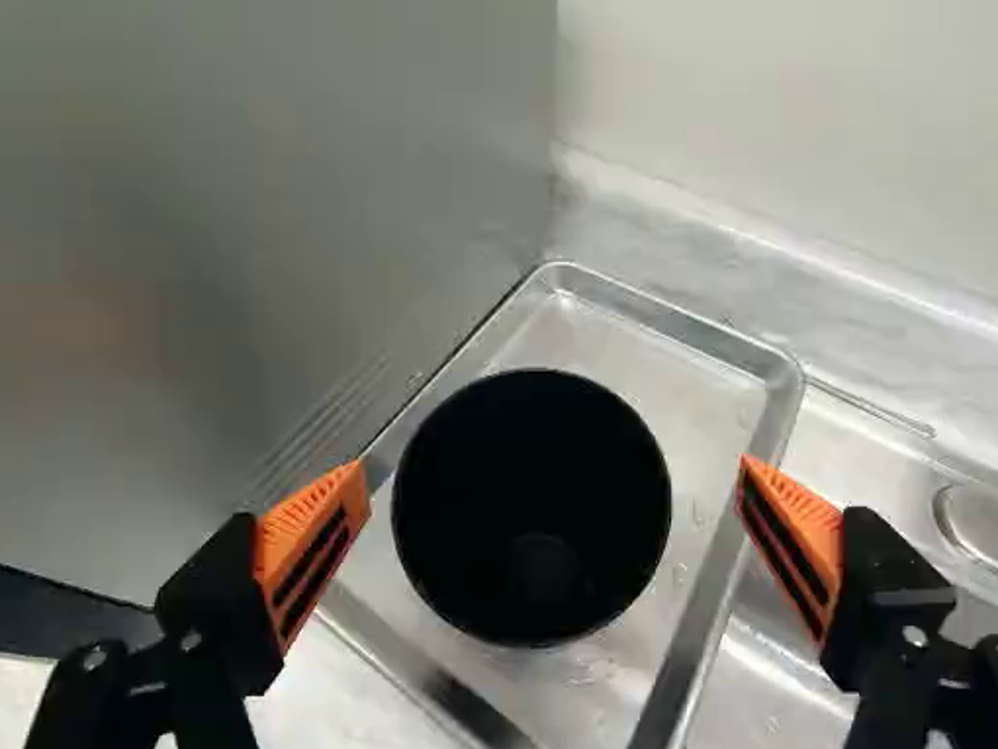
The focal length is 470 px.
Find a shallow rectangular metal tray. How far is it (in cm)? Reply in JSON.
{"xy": [580, 720], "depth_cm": 24.3}
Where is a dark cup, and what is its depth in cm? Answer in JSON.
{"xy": [533, 482], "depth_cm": 21.6}
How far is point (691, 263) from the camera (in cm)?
38.9
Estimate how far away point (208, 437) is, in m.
0.19
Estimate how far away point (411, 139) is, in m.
0.21
